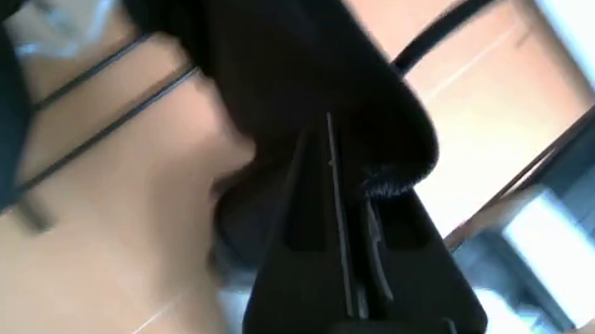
what is distance of the point at <70, 333> to the camera
(a) 237.6 centimeters
(b) 115.7 centimeters
-> b
what is distance of the point at <16, 261> to the camera
(a) 113.8 centimeters
(b) 54.7 centimeters
-> a
what is distance of the point at <552, 181> to the camera
(a) 24.2 centimeters
(b) 14.3 centimeters
(c) 8.4 centimeters
(d) 41.0 centimeters
-> d
what is distance of the point at <170, 117> to the camera
(a) 521.1 centimeters
(b) 122.3 centimeters
(c) 1075.4 centimeters
(d) 252.5 centimeters
-> b
what is distance of the point at <0, 109> to the camera
(a) 47.6 centimeters
(b) 85.8 centimeters
(c) 26.4 centimeters
(d) 14.6 centimeters
-> a
what is distance of the point at <579, 189> to the camera
(a) 40.9 centimeters
(b) 11.8 centimeters
(c) 22.0 centimeters
-> a
Please report the distance between the lens and the point at <11, 153>.
(a) 32.9 centimeters
(b) 49.5 centimeters
-> b
Please estimate how far the point at <0, 109> lies from the point at <11, 153>.
(a) 0.6 centimeters
(b) 1.3 centimeters
(c) 2.6 centimeters
(d) 5.3 centimeters
-> d
